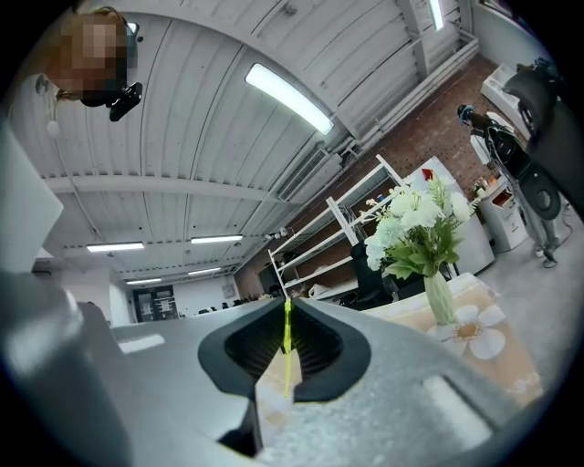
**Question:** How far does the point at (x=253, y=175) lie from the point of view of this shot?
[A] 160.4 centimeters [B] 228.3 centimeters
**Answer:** [B] 228.3 centimeters

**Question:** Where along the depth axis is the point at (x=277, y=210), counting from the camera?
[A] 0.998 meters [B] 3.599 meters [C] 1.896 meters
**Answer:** [B] 3.599 meters

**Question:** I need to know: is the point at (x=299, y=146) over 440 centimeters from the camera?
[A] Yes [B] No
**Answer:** [B] No

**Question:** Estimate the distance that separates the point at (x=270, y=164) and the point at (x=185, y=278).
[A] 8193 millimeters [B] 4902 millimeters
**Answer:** [B] 4902 millimeters

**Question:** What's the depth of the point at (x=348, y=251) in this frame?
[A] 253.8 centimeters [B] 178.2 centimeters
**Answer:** [A] 253.8 centimeters

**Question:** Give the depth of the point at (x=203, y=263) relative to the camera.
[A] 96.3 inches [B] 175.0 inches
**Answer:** [B] 175.0 inches

